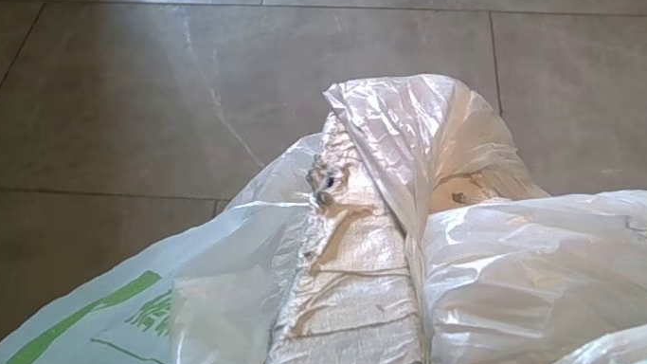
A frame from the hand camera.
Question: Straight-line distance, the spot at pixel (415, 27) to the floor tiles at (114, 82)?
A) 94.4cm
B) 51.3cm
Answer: B) 51.3cm

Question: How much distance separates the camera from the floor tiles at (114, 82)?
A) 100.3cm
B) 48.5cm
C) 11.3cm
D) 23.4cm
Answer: A) 100.3cm

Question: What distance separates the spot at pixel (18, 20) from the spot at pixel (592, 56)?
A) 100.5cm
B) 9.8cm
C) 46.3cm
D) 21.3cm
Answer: A) 100.5cm

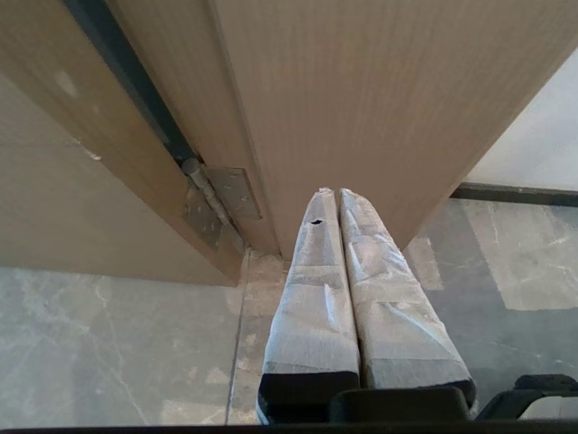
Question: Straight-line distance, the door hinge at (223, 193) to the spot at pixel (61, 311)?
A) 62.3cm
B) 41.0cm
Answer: B) 41.0cm

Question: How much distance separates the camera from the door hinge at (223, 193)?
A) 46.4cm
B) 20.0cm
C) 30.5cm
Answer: A) 46.4cm

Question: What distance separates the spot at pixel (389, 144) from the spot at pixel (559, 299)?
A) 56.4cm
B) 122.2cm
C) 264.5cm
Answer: A) 56.4cm

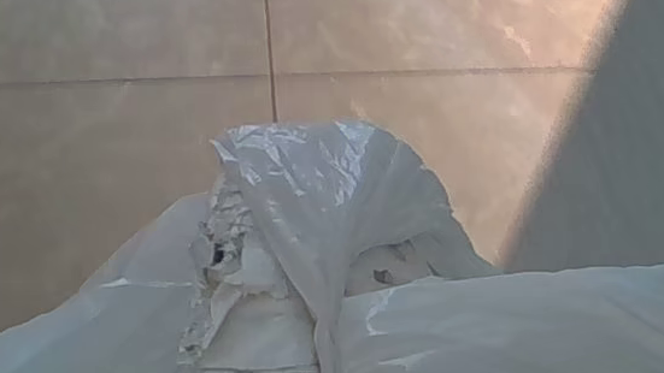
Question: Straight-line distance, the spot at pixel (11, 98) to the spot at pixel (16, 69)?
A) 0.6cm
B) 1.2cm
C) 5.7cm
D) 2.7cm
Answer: C) 5.7cm

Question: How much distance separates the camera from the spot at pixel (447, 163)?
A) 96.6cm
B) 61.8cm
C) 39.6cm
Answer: A) 96.6cm

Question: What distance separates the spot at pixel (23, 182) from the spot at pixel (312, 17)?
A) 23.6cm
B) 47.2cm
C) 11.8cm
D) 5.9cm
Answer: B) 47.2cm

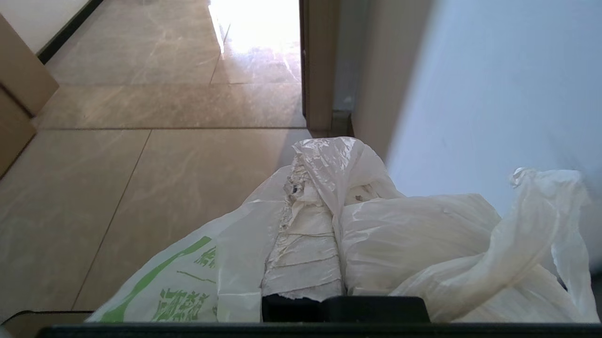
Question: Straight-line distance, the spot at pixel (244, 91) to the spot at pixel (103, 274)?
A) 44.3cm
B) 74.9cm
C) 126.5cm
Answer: B) 74.9cm

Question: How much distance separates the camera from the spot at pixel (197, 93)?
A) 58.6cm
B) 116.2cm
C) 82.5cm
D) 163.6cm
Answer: B) 116.2cm

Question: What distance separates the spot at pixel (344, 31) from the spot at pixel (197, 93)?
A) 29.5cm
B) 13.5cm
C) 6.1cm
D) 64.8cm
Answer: D) 64.8cm

